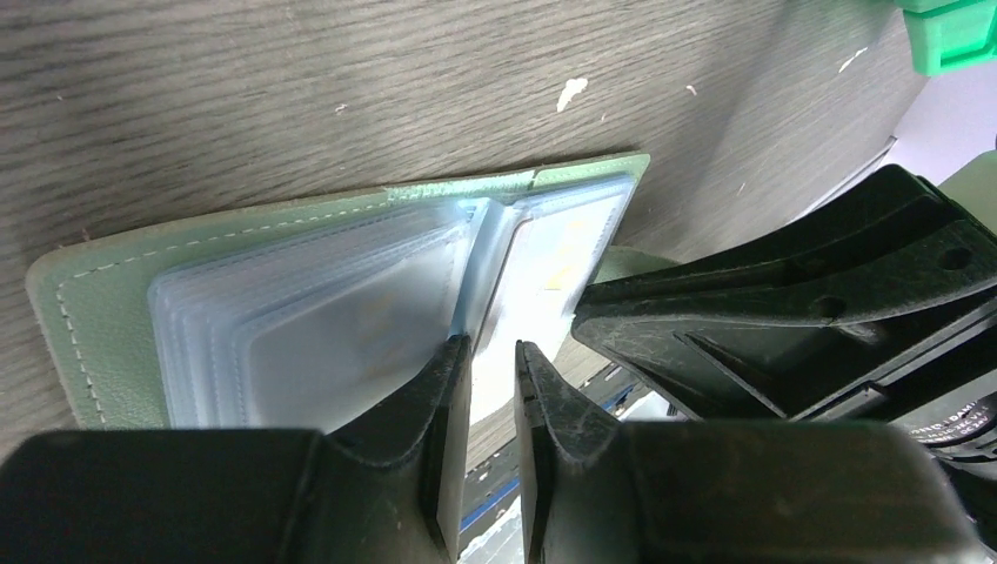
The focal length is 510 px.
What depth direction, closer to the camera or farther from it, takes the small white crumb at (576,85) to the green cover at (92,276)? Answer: closer
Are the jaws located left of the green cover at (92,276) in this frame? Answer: No
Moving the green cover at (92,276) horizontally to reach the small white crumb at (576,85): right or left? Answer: right
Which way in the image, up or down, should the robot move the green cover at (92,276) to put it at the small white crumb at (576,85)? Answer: up
